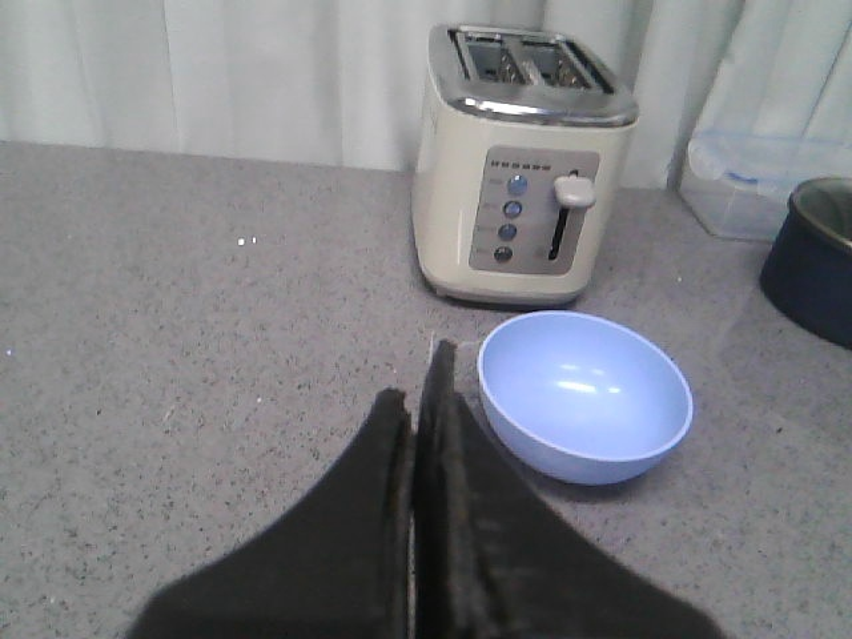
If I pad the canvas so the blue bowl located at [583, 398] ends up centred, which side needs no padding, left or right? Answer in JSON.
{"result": "left"}

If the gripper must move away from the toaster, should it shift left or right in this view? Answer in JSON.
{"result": "left"}

